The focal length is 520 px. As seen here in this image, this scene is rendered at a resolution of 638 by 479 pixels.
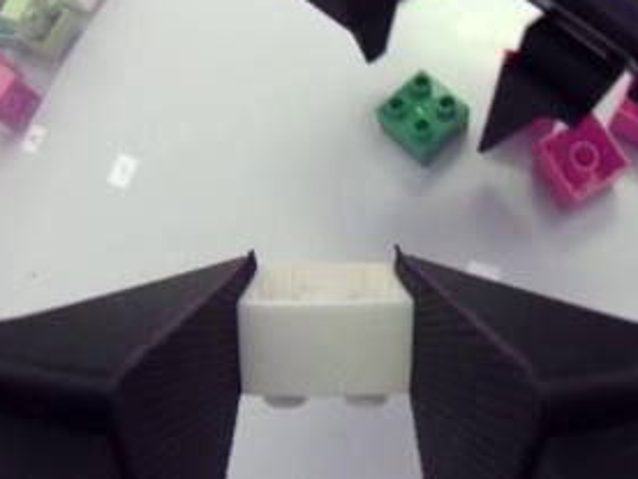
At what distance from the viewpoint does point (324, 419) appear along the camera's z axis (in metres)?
0.23

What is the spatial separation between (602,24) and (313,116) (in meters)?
0.16

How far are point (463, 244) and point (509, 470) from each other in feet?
0.62

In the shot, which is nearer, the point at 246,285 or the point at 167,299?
the point at 167,299

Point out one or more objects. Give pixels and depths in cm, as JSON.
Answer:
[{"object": "white duplo brick", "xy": [327, 345], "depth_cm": 9.6}]

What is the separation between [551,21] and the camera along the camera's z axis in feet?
0.46

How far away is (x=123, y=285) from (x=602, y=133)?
245 mm

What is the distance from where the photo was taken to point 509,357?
0.05m

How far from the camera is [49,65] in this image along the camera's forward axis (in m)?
0.31

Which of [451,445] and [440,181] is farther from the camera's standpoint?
[440,181]

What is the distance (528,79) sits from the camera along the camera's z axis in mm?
149

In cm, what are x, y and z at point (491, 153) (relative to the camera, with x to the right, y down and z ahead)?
(8.2, -3.8, 23.6)

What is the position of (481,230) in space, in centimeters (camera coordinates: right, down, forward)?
(7.3, -0.2, 23.0)

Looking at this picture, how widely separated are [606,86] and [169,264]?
0.697 feet

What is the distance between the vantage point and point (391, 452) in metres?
0.21

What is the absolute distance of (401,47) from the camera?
0.26m

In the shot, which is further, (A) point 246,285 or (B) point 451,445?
(A) point 246,285

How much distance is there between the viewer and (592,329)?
58mm
